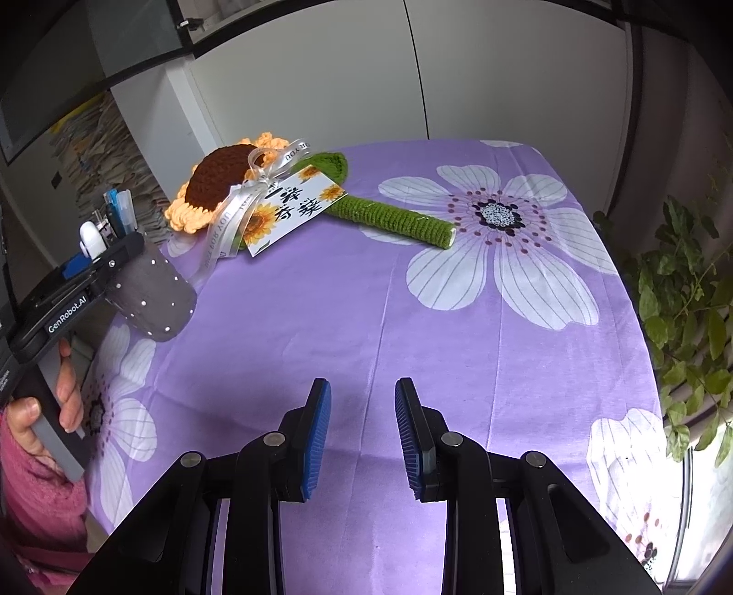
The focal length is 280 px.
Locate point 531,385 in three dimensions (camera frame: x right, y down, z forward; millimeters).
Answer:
(102, 44, 147)

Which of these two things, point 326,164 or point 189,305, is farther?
point 326,164

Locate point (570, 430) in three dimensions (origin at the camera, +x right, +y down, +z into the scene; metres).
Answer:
(0.121, 0.069, 0.123)

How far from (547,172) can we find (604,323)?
0.233m

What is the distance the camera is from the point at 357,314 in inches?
8.13

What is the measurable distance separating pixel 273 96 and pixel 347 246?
543 millimetres

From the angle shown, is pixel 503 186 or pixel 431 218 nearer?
pixel 431 218

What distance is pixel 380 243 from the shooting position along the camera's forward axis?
9.79 inches

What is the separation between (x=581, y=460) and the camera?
11.0 centimetres

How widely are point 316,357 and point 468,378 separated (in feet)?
0.332

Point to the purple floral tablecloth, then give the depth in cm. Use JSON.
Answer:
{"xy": [458, 330], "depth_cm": 18.1}

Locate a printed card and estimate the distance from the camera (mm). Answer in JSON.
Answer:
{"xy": [293, 208], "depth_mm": 267}

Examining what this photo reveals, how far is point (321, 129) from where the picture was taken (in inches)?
22.25

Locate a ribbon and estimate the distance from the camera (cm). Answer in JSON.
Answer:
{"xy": [238, 202], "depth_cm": 25.1}

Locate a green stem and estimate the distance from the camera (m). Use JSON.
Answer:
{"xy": [394, 220], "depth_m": 0.235}

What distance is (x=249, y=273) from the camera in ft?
0.862

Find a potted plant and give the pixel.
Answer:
(687, 293)

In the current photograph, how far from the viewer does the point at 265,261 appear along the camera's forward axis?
0.268m

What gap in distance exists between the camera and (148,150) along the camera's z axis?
535mm

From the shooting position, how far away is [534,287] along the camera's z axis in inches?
7.36

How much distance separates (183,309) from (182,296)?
0.039 feet

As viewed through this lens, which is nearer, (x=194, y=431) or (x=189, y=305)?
(x=194, y=431)
